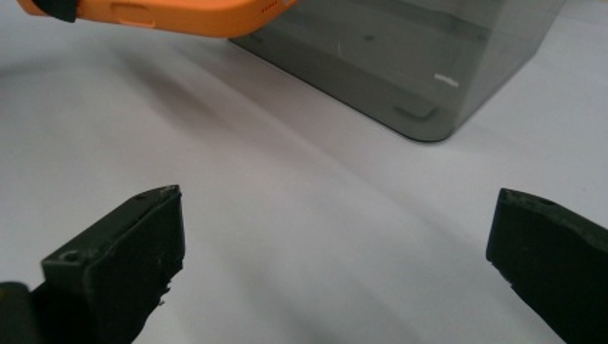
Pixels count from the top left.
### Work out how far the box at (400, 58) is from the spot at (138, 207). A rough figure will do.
about 6 inches

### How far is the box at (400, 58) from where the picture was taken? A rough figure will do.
about 6 inches

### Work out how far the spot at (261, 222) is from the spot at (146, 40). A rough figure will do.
about 10 inches

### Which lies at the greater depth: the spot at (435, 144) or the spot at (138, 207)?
the spot at (435, 144)

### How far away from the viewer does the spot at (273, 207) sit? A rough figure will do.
about 7 inches

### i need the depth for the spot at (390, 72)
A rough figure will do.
about 7 inches

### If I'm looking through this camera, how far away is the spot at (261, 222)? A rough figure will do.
about 6 inches

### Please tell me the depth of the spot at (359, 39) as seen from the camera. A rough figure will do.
about 7 inches

